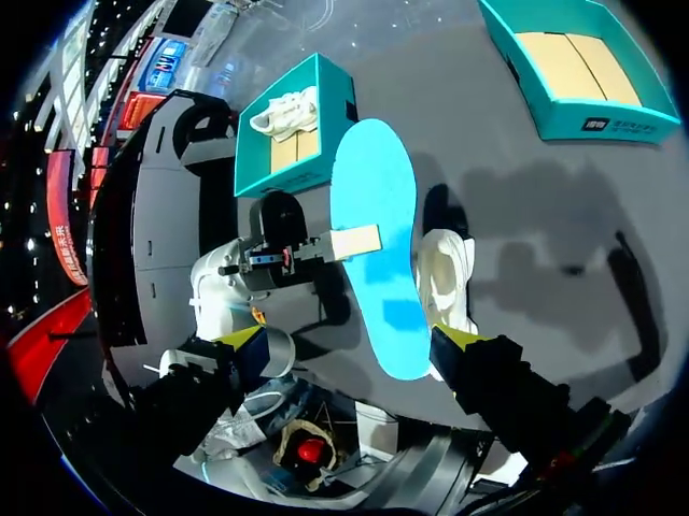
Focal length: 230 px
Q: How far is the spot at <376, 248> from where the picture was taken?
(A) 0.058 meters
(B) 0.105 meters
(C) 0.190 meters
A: C
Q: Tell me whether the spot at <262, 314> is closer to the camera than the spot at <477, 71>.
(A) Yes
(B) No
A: B
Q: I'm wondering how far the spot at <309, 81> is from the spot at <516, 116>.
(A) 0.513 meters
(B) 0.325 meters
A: A
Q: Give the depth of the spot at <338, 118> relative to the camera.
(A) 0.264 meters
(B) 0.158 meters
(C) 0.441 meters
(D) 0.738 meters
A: C
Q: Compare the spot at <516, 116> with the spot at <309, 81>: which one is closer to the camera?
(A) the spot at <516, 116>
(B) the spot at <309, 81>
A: A
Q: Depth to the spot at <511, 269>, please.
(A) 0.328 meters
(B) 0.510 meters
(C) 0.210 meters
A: A
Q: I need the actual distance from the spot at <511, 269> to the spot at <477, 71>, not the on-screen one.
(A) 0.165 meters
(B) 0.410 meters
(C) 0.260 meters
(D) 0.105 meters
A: B
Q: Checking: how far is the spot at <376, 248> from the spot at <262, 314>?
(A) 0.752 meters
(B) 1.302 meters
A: A
